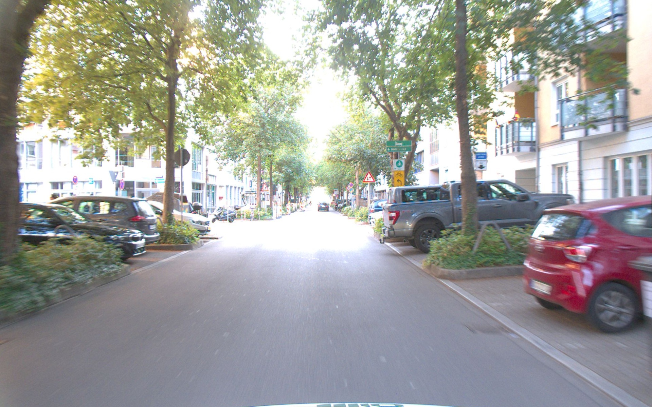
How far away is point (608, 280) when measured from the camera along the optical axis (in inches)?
259

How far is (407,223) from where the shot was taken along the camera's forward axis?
1603 cm

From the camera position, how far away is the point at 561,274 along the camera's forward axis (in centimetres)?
672

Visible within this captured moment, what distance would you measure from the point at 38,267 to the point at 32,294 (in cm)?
96

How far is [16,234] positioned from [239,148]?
1399 inches

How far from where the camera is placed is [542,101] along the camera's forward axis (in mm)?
22438

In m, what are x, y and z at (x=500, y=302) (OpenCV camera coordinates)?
(2.55, 1.47, 8.24)

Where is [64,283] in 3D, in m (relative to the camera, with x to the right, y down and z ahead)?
(-4.46, 1.32, 9.17)

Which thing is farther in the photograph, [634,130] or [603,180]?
[603,180]

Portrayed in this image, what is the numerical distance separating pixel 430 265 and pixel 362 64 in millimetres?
4415

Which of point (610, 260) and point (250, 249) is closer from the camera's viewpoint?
point (610, 260)

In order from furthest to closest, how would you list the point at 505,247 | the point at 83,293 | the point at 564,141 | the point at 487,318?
the point at 564,141, the point at 505,247, the point at 83,293, the point at 487,318

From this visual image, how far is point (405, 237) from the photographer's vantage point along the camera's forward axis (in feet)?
54.1

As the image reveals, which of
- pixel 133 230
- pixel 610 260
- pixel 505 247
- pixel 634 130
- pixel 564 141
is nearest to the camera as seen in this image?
pixel 610 260

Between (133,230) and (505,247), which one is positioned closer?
(505,247)

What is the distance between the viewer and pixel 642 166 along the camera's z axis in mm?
16073

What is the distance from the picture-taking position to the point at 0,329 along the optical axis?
23.2 ft

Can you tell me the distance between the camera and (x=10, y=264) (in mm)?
8742

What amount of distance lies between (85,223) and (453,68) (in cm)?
994

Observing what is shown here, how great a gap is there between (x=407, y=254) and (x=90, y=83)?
1043cm

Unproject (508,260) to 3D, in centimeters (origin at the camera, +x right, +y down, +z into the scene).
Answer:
(362, 119, 1122)

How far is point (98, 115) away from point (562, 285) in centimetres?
1743

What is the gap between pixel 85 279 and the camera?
9.73 meters
